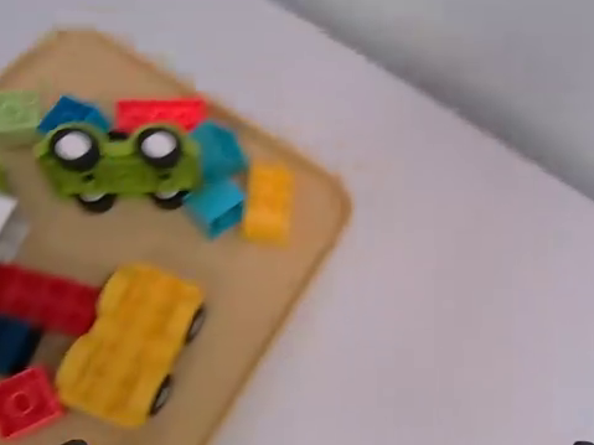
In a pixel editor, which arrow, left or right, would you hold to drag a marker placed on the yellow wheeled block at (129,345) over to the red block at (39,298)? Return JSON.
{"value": "left"}

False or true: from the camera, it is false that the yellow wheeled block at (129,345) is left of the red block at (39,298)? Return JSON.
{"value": "true"}

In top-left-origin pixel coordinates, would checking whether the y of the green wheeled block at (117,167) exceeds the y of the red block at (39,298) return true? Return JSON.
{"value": "no"}

